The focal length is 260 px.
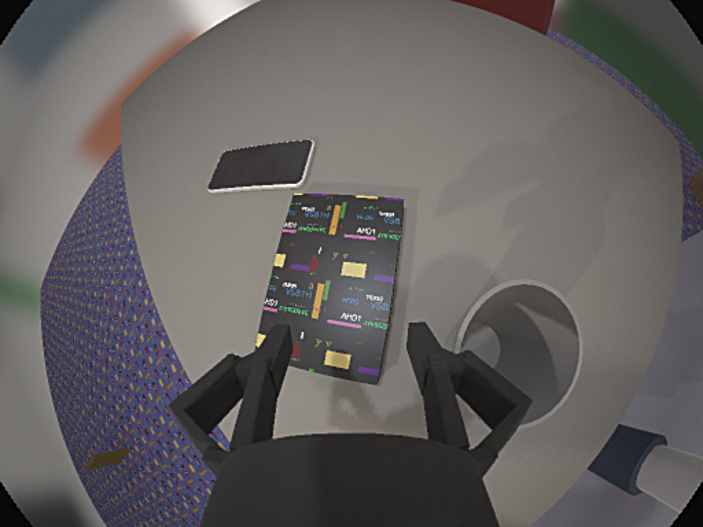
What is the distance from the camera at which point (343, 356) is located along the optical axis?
0.215 m

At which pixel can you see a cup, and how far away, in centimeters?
[525, 342], 16.2 centimeters

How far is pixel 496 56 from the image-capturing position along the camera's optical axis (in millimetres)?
330

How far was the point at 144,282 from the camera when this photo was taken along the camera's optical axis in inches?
58.78

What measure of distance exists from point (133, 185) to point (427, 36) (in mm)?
714

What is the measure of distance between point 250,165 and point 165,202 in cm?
18.6

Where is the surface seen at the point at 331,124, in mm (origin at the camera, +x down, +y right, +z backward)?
(-196, -28, -325)

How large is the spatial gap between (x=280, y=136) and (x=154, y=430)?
6.583ft

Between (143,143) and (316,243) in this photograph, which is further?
(143,143)

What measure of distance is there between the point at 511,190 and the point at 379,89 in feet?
0.811

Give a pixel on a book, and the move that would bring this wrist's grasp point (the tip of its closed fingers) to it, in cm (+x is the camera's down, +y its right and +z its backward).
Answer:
[335, 283], offset (-2.3, -1.3, -9.8)

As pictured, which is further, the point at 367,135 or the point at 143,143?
the point at 143,143

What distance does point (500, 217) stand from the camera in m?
0.243

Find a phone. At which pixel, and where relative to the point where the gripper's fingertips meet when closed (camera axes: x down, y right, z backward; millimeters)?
(262, 168), offset (-168, -117, -174)

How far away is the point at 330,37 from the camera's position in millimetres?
432

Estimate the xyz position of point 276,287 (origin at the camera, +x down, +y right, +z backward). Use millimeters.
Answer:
(24, -74, -246)

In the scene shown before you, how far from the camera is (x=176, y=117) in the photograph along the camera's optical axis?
1.486 feet

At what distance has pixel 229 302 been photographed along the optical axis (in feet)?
0.890

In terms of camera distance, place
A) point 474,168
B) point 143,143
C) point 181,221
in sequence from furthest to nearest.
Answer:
point 143,143 > point 181,221 > point 474,168

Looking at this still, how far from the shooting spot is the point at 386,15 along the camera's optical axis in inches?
17.44
